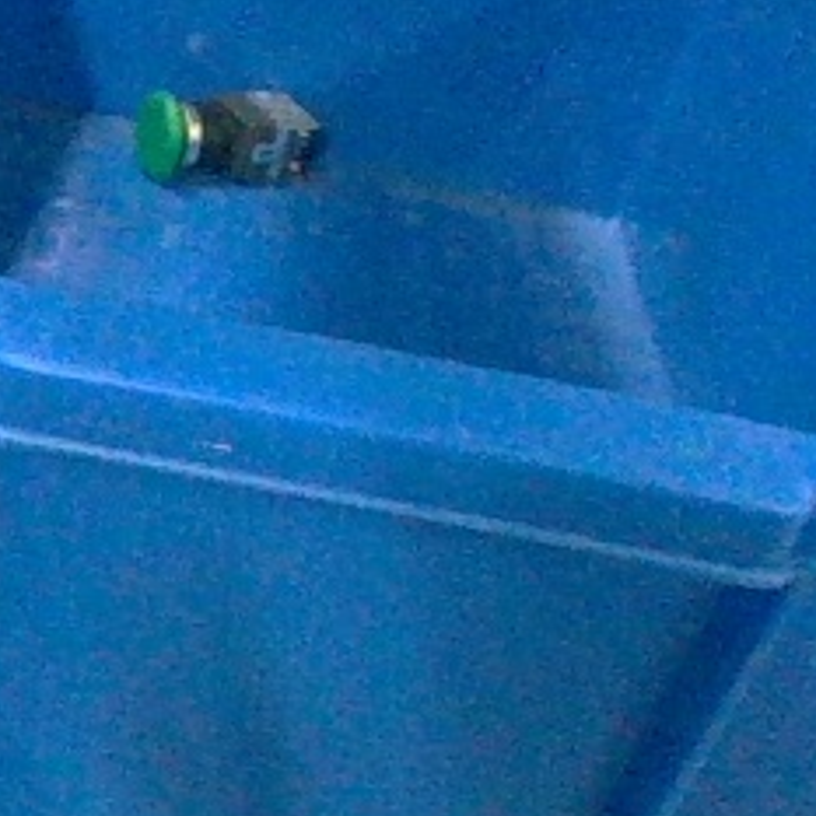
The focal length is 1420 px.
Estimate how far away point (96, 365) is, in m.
0.19
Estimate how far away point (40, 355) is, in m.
0.19
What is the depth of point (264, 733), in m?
0.25
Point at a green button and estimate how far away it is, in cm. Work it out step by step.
Location: (222, 138)
Endpoints: (134, 138), (320, 138)
Apparent size = 320 - 134 = 186 px
Actual size ~ 8.3 cm
Distance = focal length * actual size / apparent size = 1420 * 8.3 / 186 = 63.4 cm
